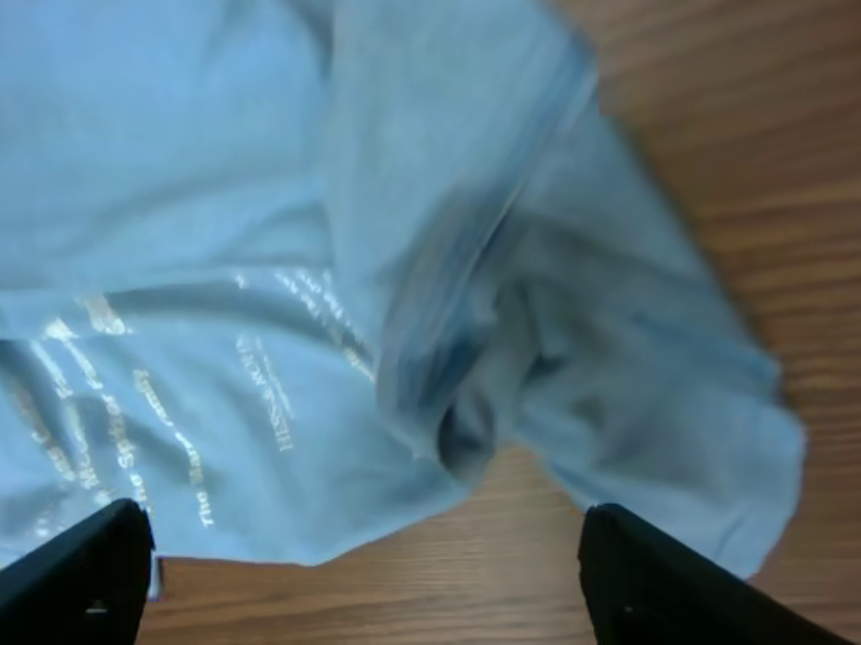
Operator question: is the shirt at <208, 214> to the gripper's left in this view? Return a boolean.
True
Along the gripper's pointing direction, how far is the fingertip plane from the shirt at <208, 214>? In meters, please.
0.174 m
